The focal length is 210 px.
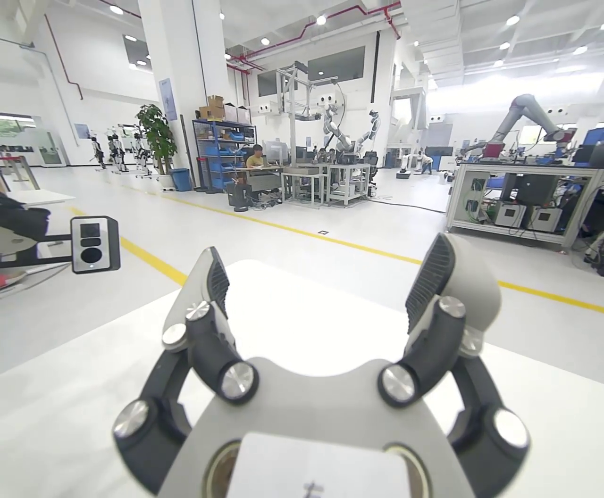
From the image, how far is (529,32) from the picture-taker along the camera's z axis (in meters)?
4.637

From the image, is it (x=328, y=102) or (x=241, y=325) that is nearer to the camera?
(x=241, y=325)

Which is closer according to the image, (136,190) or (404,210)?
(404,210)

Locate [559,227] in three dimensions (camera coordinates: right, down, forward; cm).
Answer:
(265.3, -6.6, 233.0)

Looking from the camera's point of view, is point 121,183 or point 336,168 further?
point 121,183

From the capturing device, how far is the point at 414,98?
19.494 ft

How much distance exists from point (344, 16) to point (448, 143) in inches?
171.27

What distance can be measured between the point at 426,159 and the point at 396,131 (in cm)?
128.3

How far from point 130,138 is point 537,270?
29.707 ft

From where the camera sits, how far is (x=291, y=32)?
576.6cm

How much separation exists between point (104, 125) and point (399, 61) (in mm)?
8510

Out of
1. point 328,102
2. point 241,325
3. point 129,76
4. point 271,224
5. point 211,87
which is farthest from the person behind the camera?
point 129,76

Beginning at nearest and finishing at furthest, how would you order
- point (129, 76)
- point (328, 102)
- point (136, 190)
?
point (328, 102) < point (136, 190) < point (129, 76)

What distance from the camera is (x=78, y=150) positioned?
5784 millimetres

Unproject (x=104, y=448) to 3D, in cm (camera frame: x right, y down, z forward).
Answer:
(-27.2, 27.2, 26.2)

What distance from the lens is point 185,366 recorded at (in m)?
0.075

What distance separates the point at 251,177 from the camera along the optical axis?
4.051 meters

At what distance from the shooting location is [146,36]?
3954 millimetres

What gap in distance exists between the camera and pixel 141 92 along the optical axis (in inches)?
246.26

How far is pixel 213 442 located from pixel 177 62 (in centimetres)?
571.6

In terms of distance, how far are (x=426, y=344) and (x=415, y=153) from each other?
7700 mm

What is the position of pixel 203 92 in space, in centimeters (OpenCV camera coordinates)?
(-242.2, -292.5, 436.5)

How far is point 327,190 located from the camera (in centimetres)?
411.9
